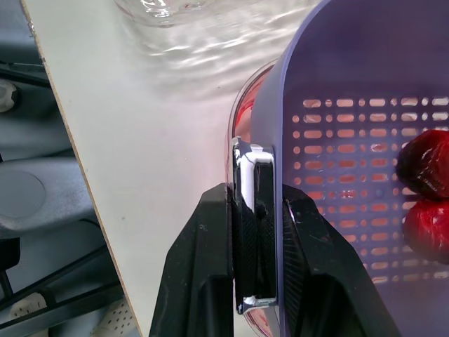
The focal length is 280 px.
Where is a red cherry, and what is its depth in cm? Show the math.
Location: (423, 161)
Edges: (422, 133), (422, 195)
Span in pixels = 195 - 133 = 62 px
Actual span ≈ 3.5 cm
Distance = focal length · actual span / span in pixels = 280 · 3.5 / 62 = 15.8 cm
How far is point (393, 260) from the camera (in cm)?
16.5
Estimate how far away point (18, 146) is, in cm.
78.4
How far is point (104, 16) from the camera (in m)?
0.197
